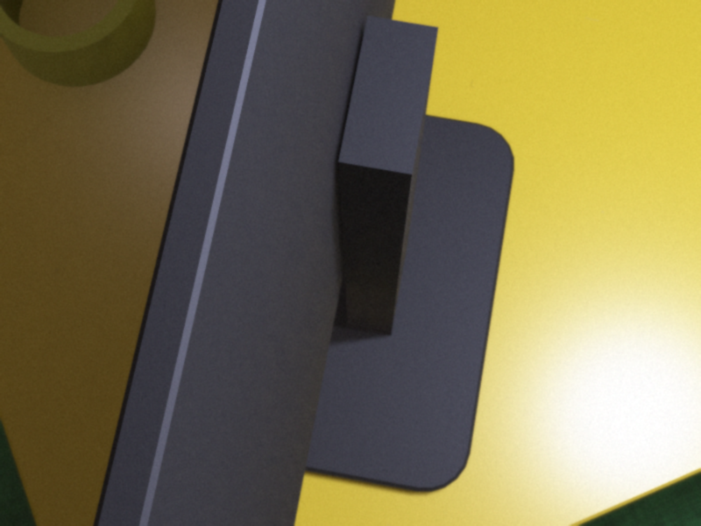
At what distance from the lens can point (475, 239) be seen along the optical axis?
65.0 centimetres

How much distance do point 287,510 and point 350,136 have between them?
0.517 ft

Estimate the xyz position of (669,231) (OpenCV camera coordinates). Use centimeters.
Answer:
(18.8, -1.8, 66.0)

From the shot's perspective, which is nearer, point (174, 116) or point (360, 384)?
point (360, 384)

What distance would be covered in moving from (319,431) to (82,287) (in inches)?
6.43

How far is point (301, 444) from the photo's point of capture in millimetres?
457

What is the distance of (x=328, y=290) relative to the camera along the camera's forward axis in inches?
17.86

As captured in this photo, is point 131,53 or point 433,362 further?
point 131,53

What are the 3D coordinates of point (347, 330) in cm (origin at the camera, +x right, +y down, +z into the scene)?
(-0.2, 3.9, 63.6)

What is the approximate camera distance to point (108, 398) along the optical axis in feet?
2.091

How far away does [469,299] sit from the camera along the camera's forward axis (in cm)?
64.0

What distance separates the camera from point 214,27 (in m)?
0.188

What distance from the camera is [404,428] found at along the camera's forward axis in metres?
0.622

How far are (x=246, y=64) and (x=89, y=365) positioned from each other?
0.484 m

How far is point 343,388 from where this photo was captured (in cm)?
62.8

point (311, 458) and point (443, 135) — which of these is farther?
point (443, 135)

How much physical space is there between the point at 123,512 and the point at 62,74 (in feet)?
1.787
